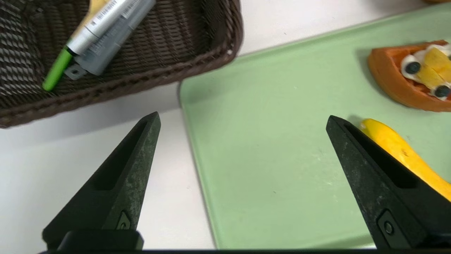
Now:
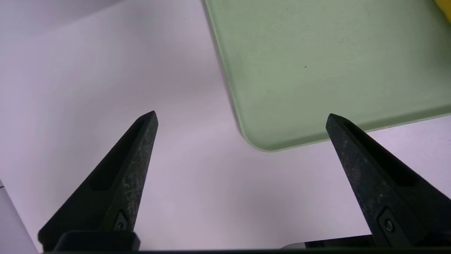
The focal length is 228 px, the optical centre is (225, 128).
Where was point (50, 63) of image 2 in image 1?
[33, 175]
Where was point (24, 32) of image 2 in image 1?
[13, 146]
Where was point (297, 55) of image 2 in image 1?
[268, 181]
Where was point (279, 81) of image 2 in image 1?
[254, 203]
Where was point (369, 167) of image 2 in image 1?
on the gripper
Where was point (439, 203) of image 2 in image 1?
on the gripper
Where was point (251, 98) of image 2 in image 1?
[229, 217]
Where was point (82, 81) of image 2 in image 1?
[64, 194]
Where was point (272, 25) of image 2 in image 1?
[246, 156]
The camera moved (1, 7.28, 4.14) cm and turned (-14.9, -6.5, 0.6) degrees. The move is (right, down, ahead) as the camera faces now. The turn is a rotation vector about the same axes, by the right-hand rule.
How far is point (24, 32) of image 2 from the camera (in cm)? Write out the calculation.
Same point in image 1: (13, 146)
Lens distortion: small
Without the rotation = (13, 146) rotated by (14.9, 6.5, -0.6) degrees = (55, 89)
Disparity in y = 89 - 32 = 57 px
Pixels from centre = 89 - 128 = -39 px
Depth = (focal length · move down - pixels from centre · move ahead) / disparity = (228 · 7.28 - (-39) · 4.14) / 57 = (1659.84 - (-161.46)) / 57 = 1821.3 / 57 = 32.0 cm
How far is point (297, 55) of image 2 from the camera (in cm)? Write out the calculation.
Same point in image 1: (268, 181)
Lens distortion: small
Without the rotation = (268, 181) rotated by (14.9, 6.5, -0.6) degrees = (294, 121)
Disparity in y = 121 - 55 = 66 px
Pixels from centre = 121 - 128 = -7 px
Depth = (focal length · move down - pixels from centre · move ahead) / disparity = (228 · 7.28 - (-7) · 4.14) / 66 = (1659.84 - (-28.98)) / 66 = 1688.82 / 66 = 25.6 cm
